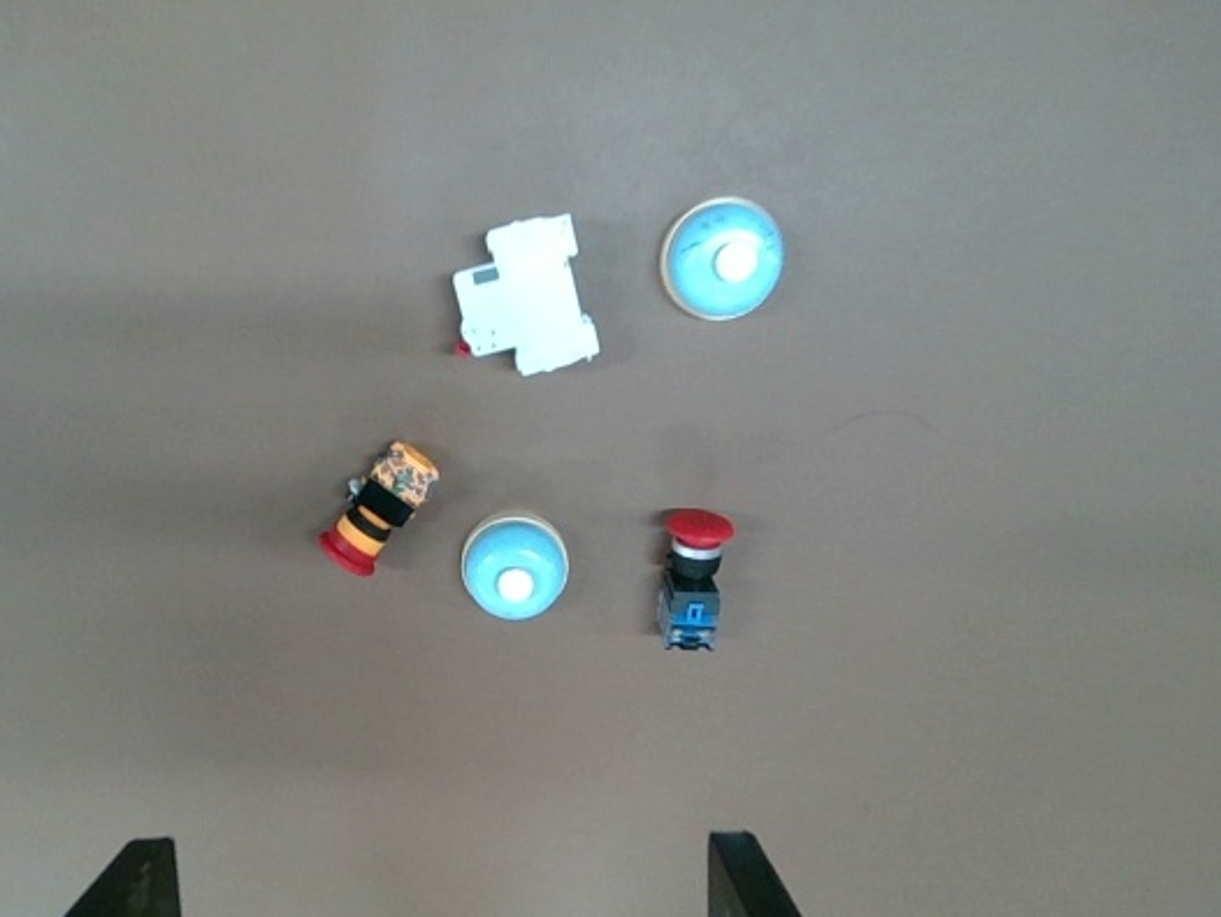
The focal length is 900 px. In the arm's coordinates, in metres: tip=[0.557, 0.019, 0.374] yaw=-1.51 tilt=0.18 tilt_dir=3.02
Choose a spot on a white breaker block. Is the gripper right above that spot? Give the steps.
White breaker block: pixel (525, 295)
Spot straight below the gripper: (497, 437)
Gap right in the picture ≈ 0.016 m
Gap up in the picture ≈ 0.081 m
Picture right, in the arm's axes = (cos(yaw), sin(yaw)) = (cos(-1.51), sin(-1.51)) = (0.061, -0.998)
Picture up, in the arm's axes = (-sin(yaw), cos(yaw)) = (0.998, 0.061)
Move = gap right · picture right + gap up · picture up = 0.016 · (0.061, -0.998) + 0.081 · (0.998, 0.061) = (0.082, -0.011) m
New position = tip + move = (0.557, 0.019) + (0.082, -0.011) = (0.639, 0.008) m
Distance to move = √(0.082² + (-0.011)²) = 0.083 m
Lined up (within 0.02 m)? 0.083 ≥ 0.02, so no
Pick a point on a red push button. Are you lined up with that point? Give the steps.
Red push button: pixel (692, 576)
Spot straight below the gripper: (497, 437)
Gap right in the picture ≈ 0.113 m
Gap up in the picture ≈ -0.076 m
Picture right, in the arm's axes = (cos(yaw), sin(yaw)) = (cos(-1.51), sin(-1.51)) = (0.061, -0.998)
Picture up, in the arm's axes = (-sin(yaw), cos(yaw)) = (0.998, 0.061)
Move = gap right · picture right + gap up · picture up = 0.113 · (0.061, -0.998) + (-0.076) · (0.998, 0.061) = (-0.069, -0.117) m
New position = tip + move = (0.557, 0.019) + (-0.069, -0.117) = (0.488, -0.098) m
Distance to move = √((-0.069)² + (-0.117)²) = 0.136 m
Lined up (within 0.02 m)? 0.136 ≥ 0.02, so no
